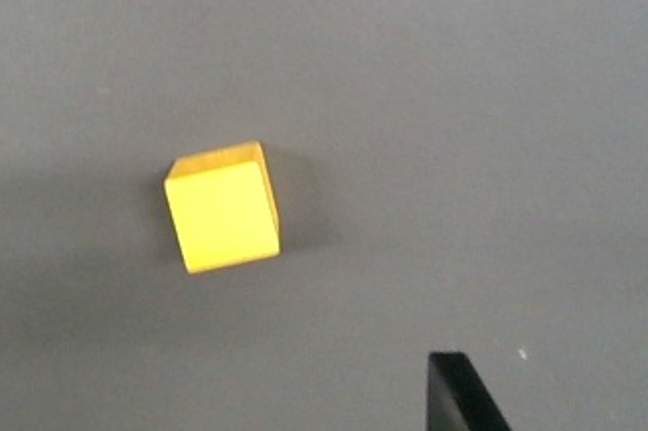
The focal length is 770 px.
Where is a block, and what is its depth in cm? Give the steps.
Location: (224, 210)
Opposite edges: (171, 219), (275, 196)
Size in pixels = √((275 - 171)² + (219 - 196)²) = 107 px
Physical size ≈ 5.4 cm
Distance = focal length × physical size / size in pixels = 770 × 5.4 / 107 = 38.9 cm
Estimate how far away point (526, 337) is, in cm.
44.9
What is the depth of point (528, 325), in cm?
44.7
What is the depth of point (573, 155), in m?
0.432
